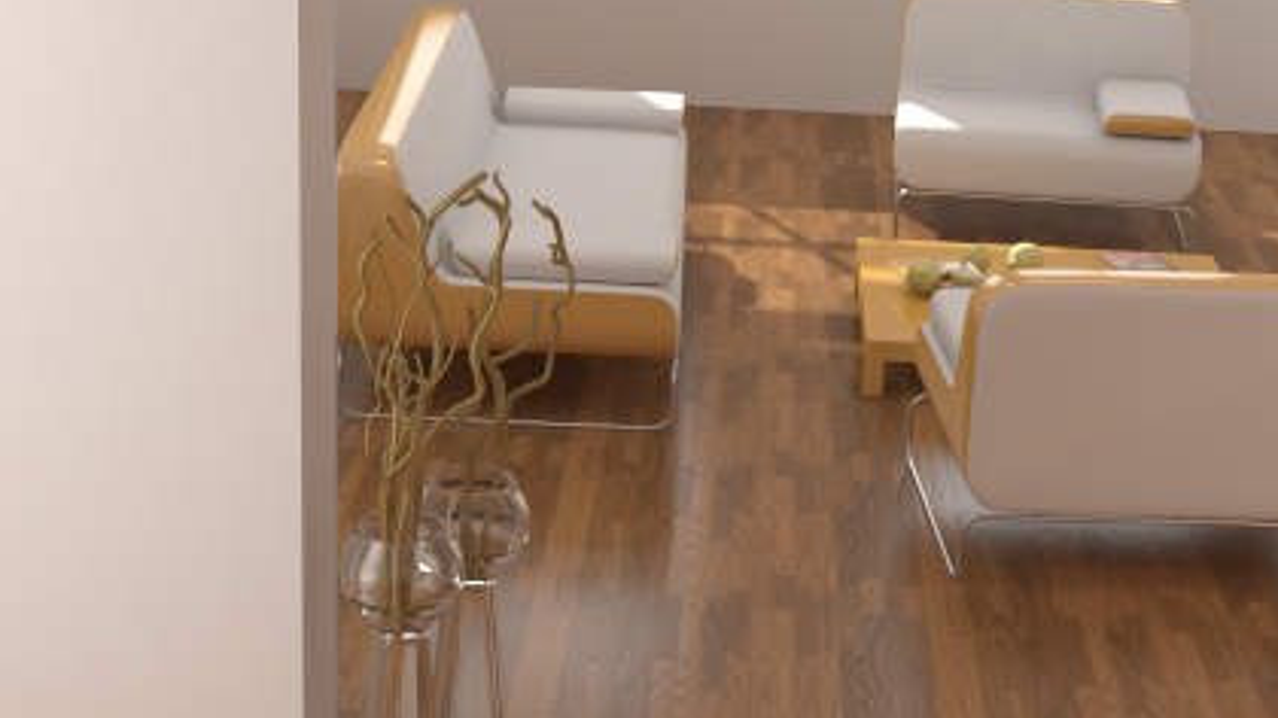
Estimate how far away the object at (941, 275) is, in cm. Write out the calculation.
Edge pixels: (907, 289), (984, 268)
Real span ≈ 21.0 cm
Span in the image = √((984 - 907)² + (289 - 268)²) = 80 px
Focal length ≈ 2700 px
Depth = focal length · real span / span in the image = 2700 · 21.0 / 80 = 708.8 cm
